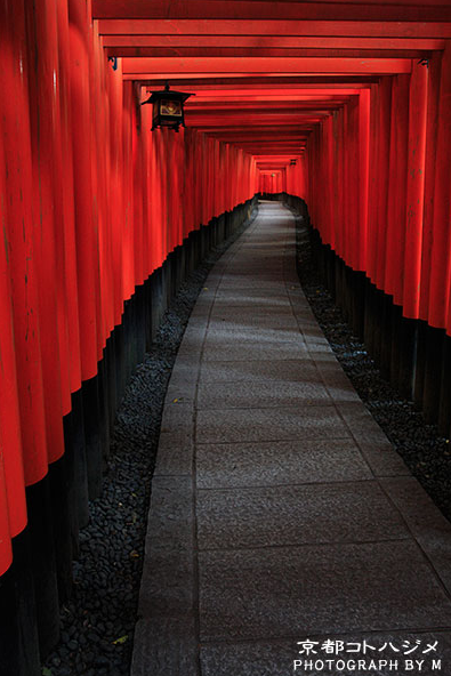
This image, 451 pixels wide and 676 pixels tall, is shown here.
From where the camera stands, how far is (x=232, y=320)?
10781mm

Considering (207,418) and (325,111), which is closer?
(207,418)

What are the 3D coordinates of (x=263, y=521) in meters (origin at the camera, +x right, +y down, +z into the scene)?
(0.23, 1.13, 4.43)

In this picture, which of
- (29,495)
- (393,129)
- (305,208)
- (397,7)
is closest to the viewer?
(29,495)

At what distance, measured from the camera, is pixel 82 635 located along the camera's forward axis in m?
3.39

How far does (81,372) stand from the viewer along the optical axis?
4.63 meters

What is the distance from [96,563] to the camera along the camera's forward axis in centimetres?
406

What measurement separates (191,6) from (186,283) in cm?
951

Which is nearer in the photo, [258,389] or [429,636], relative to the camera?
[429,636]

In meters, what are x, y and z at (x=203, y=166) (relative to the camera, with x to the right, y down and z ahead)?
(-0.53, -4.16, 17.33)

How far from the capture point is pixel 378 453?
5466 mm

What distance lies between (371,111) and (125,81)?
296 centimetres

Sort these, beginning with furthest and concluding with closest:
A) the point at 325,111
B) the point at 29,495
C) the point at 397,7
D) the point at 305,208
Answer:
1. the point at 305,208
2. the point at 325,111
3. the point at 397,7
4. the point at 29,495

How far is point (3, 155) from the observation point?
2716mm

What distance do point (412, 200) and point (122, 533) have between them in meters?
4.33

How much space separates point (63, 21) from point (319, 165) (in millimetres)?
13341

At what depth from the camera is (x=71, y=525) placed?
3.93 metres

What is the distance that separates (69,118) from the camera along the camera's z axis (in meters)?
4.00

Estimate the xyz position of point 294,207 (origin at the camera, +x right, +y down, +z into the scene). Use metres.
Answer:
(3.88, -7.41, 40.53)

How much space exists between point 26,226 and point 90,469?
93.2 inches

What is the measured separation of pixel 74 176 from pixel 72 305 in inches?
36.4

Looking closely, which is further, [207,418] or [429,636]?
[207,418]

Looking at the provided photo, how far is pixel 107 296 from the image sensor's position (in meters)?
5.90
